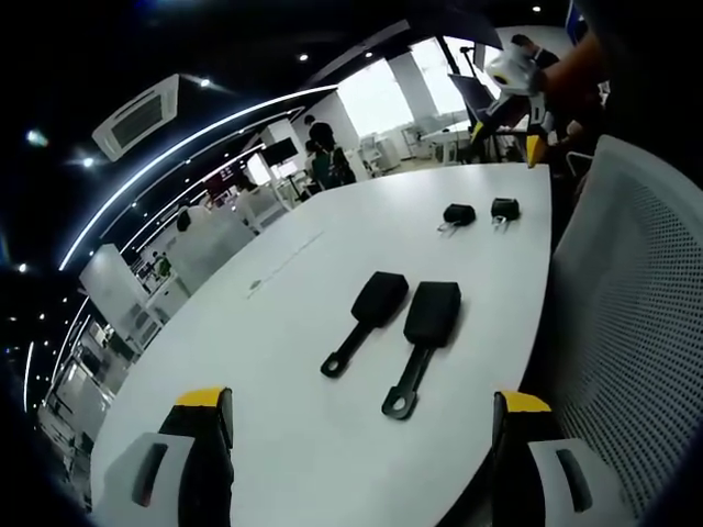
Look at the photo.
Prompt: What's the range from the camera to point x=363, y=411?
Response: ~8.0 inches

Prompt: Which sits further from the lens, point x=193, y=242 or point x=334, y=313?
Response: Point x=193, y=242

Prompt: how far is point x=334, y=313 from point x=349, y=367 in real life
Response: ~4.1 inches

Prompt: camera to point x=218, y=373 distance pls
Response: ~13.2 inches

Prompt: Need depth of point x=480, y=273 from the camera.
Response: ~10.9 inches

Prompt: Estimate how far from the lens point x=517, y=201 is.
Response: ~14.5 inches

